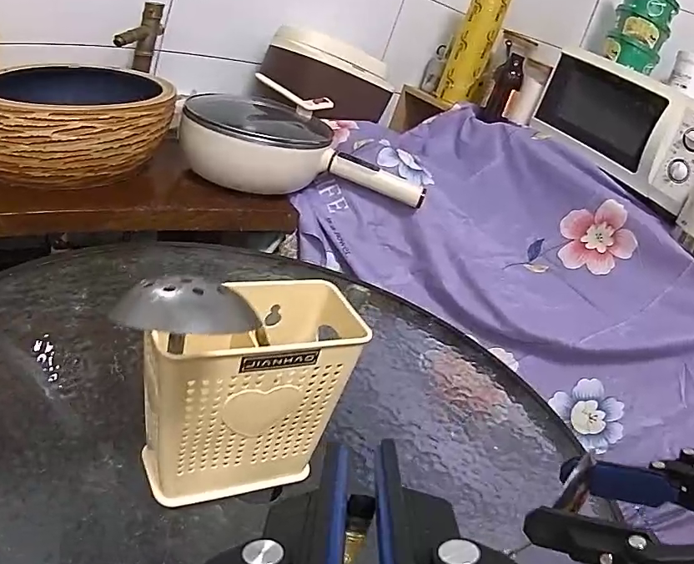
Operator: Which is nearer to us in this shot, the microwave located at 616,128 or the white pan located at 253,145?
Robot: The white pan
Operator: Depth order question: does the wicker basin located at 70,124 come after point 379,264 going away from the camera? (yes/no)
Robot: No
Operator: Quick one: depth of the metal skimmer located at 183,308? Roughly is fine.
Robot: ~19 centimetres
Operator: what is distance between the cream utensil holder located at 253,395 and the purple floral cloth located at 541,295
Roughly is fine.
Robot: ~72 centimetres
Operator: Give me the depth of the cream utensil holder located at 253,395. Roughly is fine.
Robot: ~32 centimetres
